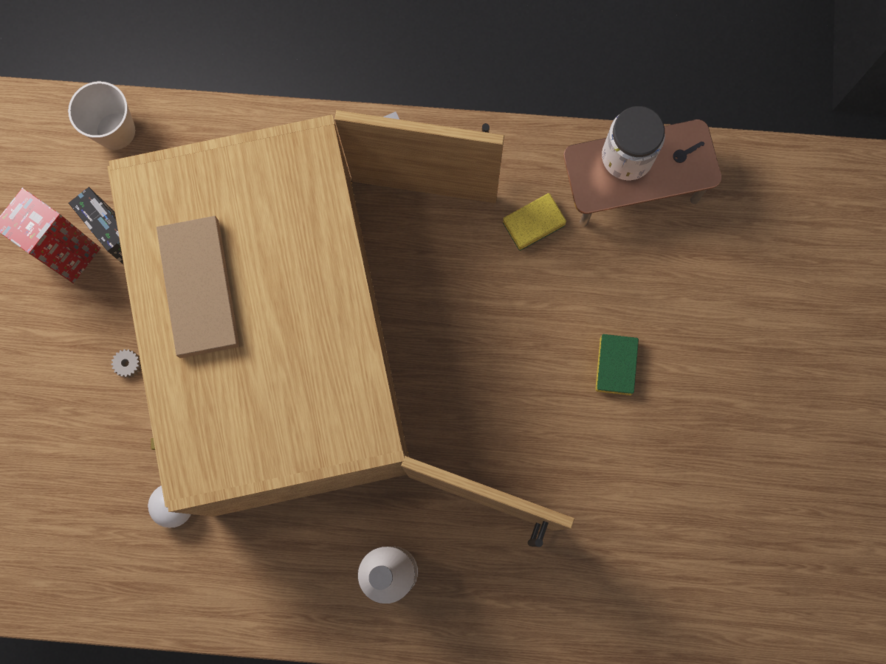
Estimate the distance that separates the spot at pixel column 739, row 518 and the sponge at column 616, row 364. In metres, please. No need to be exact. Answer: 0.3 m.
how far away is the key at column 684, row 153 from the camera in this shot
In metres, please. No need to be exact. Answer: 1.8 m.
Give me the depth of the cup at column 102, row 115. In metres, please. No need to be exact. Answer: 1.9 m.
How far does the sponge at column 616, row 364 lie from the point of view of this shot in metres? No need to be exact. Answer: 1.8 m.
Need depth of the box at column 197, row 287 from the camera. In metres, please. No need to be exact. Answer: 1.5 m.
